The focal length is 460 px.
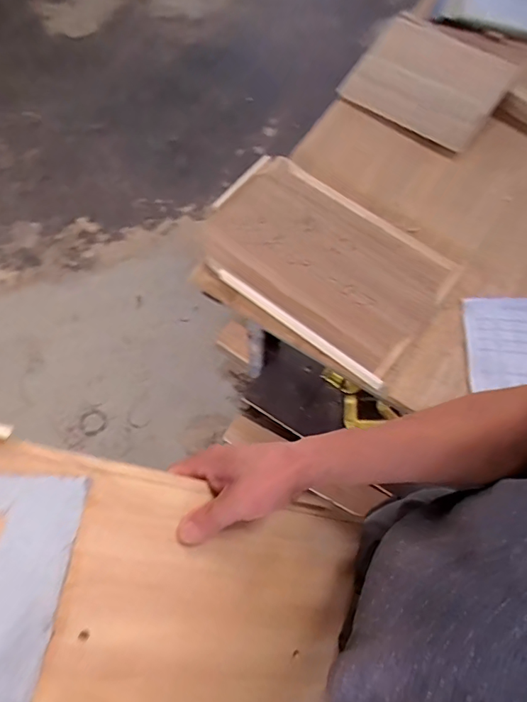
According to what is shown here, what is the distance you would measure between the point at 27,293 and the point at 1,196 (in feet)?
1.44

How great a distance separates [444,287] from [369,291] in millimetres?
139

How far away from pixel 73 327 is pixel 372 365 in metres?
1.28

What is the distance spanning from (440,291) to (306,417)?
64.7 centimetres

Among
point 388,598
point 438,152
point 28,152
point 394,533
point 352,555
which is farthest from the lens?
point 28,152

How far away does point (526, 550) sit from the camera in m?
0.27

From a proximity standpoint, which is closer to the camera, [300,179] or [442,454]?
[442,454]

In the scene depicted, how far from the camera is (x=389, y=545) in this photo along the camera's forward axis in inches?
15.82

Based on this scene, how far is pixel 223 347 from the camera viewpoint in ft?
5.46

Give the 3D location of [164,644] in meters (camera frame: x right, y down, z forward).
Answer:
(-0.079, 0.234, 0.358)

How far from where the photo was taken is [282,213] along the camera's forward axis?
0.89 meters

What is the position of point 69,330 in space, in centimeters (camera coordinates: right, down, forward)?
(-70.7, -7.2, 169.8)

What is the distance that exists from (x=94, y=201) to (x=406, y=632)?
184.7cm

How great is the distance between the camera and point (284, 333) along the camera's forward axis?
0.82 m

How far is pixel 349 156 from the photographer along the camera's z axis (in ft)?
3.38

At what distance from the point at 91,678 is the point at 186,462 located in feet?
0.56

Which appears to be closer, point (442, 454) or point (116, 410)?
point (442, 454)

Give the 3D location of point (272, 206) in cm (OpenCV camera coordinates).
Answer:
(1.6, -27.1, 89.1)

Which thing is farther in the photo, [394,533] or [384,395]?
[384,395]

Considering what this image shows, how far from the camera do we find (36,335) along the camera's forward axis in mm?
1686

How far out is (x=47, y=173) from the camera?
1.87 metres

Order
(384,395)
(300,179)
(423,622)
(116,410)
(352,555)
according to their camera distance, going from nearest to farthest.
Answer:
1. (423,622)
2. (352,555)
3. (384,395)
4. (300,179)
5. (116,410)

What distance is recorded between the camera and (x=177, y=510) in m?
0.39
